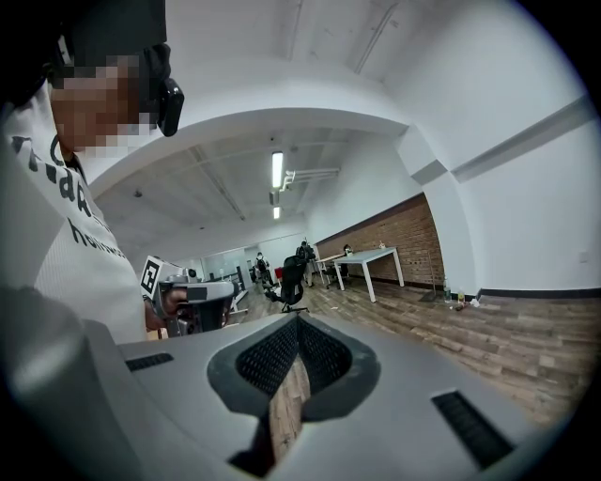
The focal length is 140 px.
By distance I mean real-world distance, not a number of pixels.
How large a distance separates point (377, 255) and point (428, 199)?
114.7 centimetres

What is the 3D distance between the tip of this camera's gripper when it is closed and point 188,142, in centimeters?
146.3

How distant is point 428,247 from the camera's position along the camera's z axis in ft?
5.418

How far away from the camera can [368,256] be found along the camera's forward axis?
2357 mm

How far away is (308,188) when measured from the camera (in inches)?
174.67

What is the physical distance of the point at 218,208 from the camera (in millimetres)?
4581

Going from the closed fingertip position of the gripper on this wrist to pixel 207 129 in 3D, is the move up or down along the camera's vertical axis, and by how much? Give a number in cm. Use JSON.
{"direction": "up", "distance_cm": 94.0}

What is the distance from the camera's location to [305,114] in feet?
3.046

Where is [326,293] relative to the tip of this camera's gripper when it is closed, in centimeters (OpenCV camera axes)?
(63.9, 113.1, 315.7)

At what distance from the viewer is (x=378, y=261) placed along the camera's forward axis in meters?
2.812

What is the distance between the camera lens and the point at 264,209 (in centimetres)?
557.5

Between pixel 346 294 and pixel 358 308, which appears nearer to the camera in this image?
pixel 358 308

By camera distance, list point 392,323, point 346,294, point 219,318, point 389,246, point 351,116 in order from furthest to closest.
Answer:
point 346,294, point 389,246, point 392,323, point 351,116, point 219,318

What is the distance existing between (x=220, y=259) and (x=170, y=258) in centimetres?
236.4

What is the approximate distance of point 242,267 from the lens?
18.482ft

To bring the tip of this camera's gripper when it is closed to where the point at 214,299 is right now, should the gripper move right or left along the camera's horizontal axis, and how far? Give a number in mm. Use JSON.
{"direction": "left", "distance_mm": 118}

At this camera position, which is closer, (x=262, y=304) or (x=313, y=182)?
(x=262, y=304)

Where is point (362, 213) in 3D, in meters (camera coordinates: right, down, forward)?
(1.330, -0.652, 2.860)

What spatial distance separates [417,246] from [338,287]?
2107mm

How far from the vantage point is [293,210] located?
19.840ft

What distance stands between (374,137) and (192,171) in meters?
3.721

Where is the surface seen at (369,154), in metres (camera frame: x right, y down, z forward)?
(1.243, -1.603, 2.142)

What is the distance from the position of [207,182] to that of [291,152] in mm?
2285

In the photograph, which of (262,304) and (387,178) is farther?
(262,304)

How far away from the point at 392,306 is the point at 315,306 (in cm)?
141.5

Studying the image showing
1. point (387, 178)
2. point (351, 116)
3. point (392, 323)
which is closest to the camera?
point (351, 116)

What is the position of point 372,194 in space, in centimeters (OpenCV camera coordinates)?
(135.8, -92.4, 241.5)
